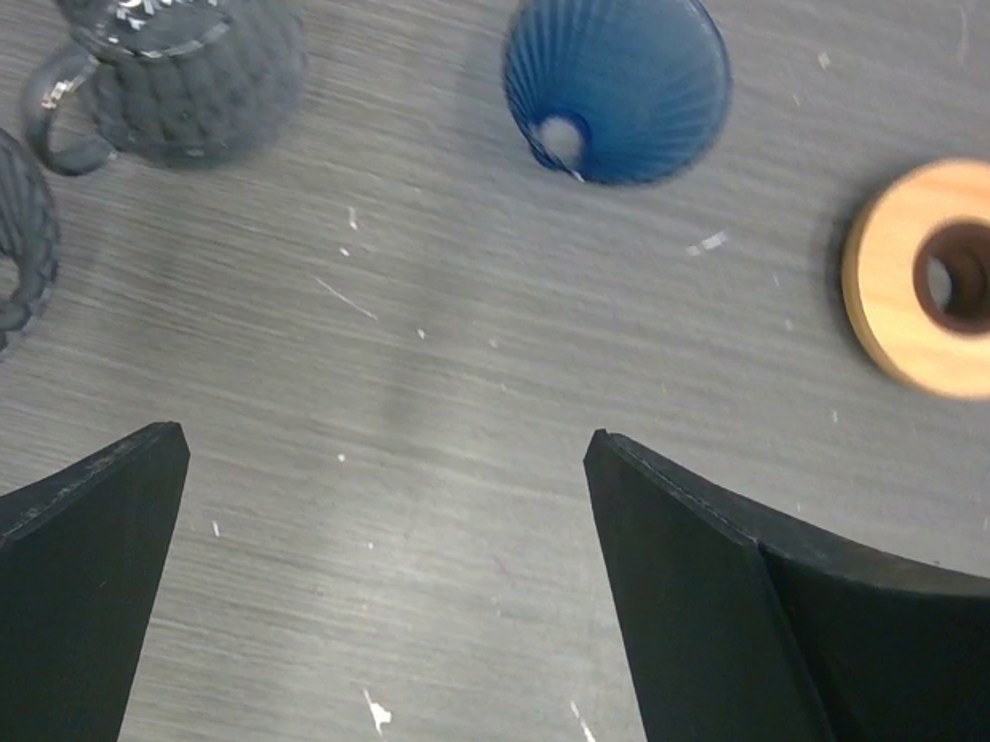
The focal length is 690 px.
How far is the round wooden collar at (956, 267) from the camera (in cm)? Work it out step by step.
Actual span ≈ 12.1 cm
Edge pixels: (956, 160), (956, 397)
Span in the image = 397 − 160 = 237 px
Depth = focal length × actual span / span in the image = 690 × 12.1 / 237 = 35.2 cm
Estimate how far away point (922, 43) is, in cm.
37.9
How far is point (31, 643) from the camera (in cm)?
8.7
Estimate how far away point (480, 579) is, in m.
0.345
